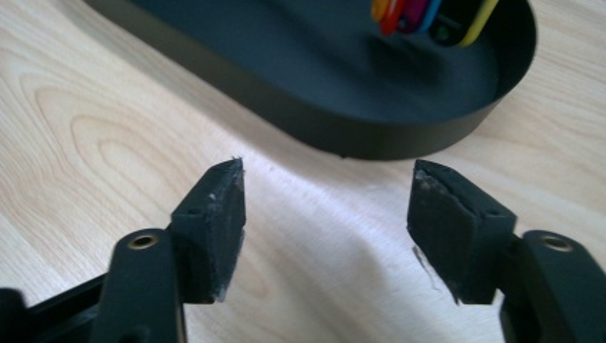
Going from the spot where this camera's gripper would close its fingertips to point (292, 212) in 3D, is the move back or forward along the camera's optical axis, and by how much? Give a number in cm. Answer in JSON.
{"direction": "forward", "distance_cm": 2.0}

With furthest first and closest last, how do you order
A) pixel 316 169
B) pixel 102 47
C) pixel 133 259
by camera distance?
1. pixel 102 47
2. pixel 316 169
3. pixel 133 259

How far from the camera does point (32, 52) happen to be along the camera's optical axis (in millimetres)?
169

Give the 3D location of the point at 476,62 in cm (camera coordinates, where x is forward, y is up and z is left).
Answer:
(17.5, 6.2, -9.9)

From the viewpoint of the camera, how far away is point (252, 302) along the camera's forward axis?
0.115 m

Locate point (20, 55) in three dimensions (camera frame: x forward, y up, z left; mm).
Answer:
(168, 63, 153)

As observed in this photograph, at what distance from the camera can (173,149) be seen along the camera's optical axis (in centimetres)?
14.4

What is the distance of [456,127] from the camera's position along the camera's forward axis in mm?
132

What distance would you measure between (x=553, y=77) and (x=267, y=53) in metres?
0.165

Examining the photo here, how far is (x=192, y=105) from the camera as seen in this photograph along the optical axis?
15.6 cm

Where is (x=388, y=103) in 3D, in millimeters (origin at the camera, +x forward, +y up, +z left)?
(160, 35, -44)

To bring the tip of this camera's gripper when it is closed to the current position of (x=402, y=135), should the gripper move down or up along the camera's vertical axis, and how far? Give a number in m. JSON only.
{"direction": "up", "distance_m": 0.021}

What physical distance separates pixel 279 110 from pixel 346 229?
0.192 ft

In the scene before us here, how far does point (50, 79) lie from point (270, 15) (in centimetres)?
12.5

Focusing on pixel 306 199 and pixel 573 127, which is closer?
pixel 306 199

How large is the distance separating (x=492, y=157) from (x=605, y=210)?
0.170ft

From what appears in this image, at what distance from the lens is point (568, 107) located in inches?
6.60

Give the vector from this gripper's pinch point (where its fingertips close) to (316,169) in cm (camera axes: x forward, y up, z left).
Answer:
(3.0, 0.7, 0.2)

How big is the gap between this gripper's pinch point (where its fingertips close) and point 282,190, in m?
0.030

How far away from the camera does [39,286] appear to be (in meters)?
0.114

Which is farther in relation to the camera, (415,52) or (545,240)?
(415,52)

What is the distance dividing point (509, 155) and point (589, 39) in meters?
0.118

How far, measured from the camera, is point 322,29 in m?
0.185

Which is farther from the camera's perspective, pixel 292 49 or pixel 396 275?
pixel 292 49

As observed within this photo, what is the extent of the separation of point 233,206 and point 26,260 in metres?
0.096

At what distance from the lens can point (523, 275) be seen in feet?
0.202

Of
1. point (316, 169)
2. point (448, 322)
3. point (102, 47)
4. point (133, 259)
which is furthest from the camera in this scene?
point (102, 47)
